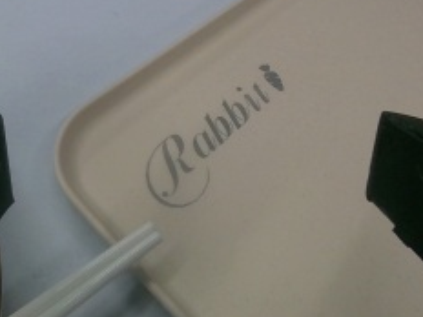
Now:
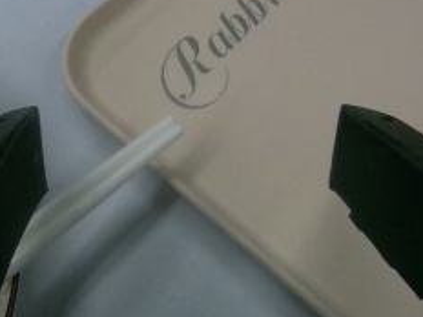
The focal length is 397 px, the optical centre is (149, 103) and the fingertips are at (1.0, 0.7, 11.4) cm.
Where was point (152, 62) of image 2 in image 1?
[138, 157]
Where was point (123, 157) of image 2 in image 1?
[105, 259]
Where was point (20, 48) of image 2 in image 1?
[15, 130]
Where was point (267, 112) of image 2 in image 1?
[244, 216]
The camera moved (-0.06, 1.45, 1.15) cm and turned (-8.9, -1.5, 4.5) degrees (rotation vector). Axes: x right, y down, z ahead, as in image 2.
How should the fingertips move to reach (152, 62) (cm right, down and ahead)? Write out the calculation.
In image 1: (138, 157)
Lens distortion: small
Corrected for the turn = (138, 157) rotated by (8.9, 1.5, -4.5) degrees = (150, 95)
Disparity in y = 95 - 62 = 33 px
Pixels from centre = 95 - 103 = -8 px
Depth = (focal length * move down - pixels from centre * move ahead) / disparity = (397 * 1.45 - (-8) * 1.15) / 33 = (575.65 - (-9.2)) / 33 = 584.85 / 33 = 17.7 cm
Right of the camera = (x - centre x) * depth / focal length = (152 - 149) * 17.7 / 397 = 0.1 cm
Down from the camera = (y - centre y) * depth / focal length = (62 - 103) * 17.7 / 397 = -1.8 cm
Offset = (right, down, depth) - fingertips = (0.1, -1.8, 17.7) - (1.0, 0.7, 11.4) = (-0.9, -2.5, 6.3) cm
Would the fingertips close on that exact spot? no
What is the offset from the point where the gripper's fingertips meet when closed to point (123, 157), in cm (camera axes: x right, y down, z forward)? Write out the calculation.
In image 1: (105, 259)
Lens distortion: small
Corrected for the turn = (105, 259) rotated by (8.9, 1.5, -4.5) degrees = (127, 194)
Disparity in y = 194 - 157 = 37 px
Pixels from centre = 194 - 103 = 91 px
Depth = (focal length * move down - pixels from centre * move ahead) / disparity = (397 * 1.45 - 91 * 1.15) / 37 = (575.65 - 104.65) / 37 = 471 / 37 = 12.7 cm
Right of the camera = (x - centre x) * depth / focal length = (123 - 149) * 12.7 / 397 = -0.8 cm
Down from the camera = (y - centre y) * depth / focal length = (157 - 103) * 12.7 / 397 = 1.7 cm
Offset = (right, down, depth) - fingertips = (-0.8, 1.7, 12.7) - (1.0, 0.7, 11.4) = (-1.8, 1.0, 1.3) cm
Would the fingertips close on that exact spot? maybe
